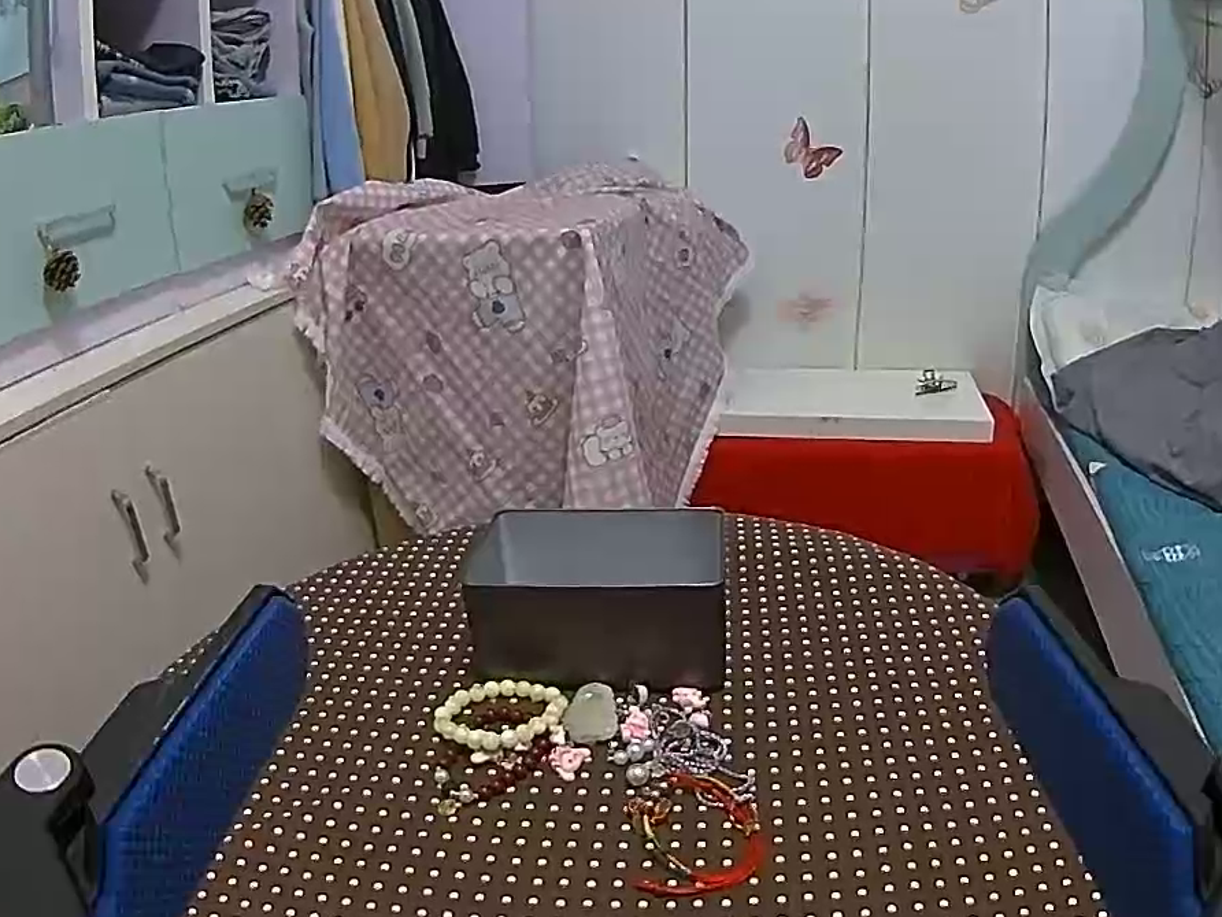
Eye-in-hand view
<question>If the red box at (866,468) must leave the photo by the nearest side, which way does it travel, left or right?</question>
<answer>right</answer>
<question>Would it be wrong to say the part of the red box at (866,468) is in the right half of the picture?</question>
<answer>no</answer>
